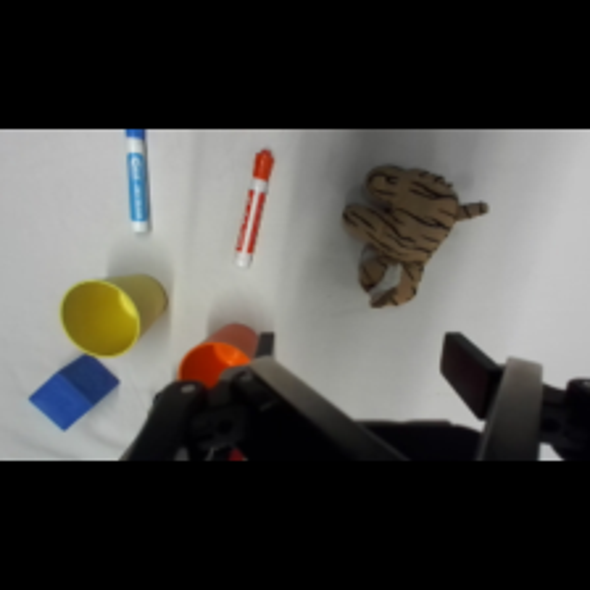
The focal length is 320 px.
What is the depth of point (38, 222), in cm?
36.8
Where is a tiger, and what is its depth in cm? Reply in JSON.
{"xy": [399, 230], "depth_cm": 28.8}
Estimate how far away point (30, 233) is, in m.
0.37
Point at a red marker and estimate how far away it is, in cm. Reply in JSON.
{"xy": [254, 204], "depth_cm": 33.2}
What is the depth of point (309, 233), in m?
0.35
